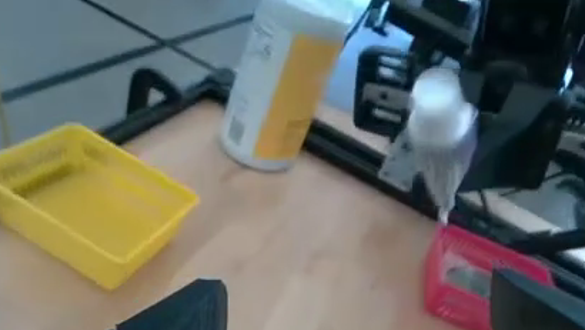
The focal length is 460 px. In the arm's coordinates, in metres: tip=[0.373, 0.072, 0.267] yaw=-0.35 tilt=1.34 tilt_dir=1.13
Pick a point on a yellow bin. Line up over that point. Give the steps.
Yellow bin: pixel (73, 192)
Going straight down, the gripper lands: below the image
Error right in the image ≈ -0.170 m
Error up in the image ≈ 0.302 m
Image right, in the arm's axes = (cos(yaw), sin(yaw)) = (cos(-0.35), sin(-0.35)) = (0.939, -0.343)
Image up, in the arm's axes = (-sin(yaw), cos(yaw)) = (0.343, 0.939)
Move = error right × image right + error up × image up = -0.170 × (0.939, -0.343) + 0.302 × (0.343, 0.939) = (-0.056, 0.342) m
Goal = tip + move = (0.373, 0.072) + (-0.056, 0.342) = (0.317, 0.414) m
Distance to move = √((-0.056)² + 0.342²) = 0.347 m
Lined up already (within 0.02 m)? 0.347 ≥ 0.02, so no
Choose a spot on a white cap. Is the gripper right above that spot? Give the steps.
White cap: pixel (441, 120)
Going straight down, the gripper lands: below the image
Error right in the image ≈ 0.030 m
Error up in the image ≈ 0.073 m
Image right, in the arm's axes = (cos(yaw), sin(yaw)) = (cos(-0.35), sin(-0.35)) = (0.939, -0.343)
Image up, in the arm's axes = (-sin(yaw), cos(yaw)) = (0.343, 0.939)
Move = error right × image right + error up × image up = 0.030 × (0.939, -0.343) + 0.073 × (0.343, 0.939) = (0.053, 0.058) m
Goal = tip + move = (0.373, 0.072) + (0.053, 0.058) = (0.426, 0.130) m
Distance to move = √(0.053² + 0.058²) = 0.079 m
Lined up (within 0.02 m)? 0.079 ≥ 0.02, so no
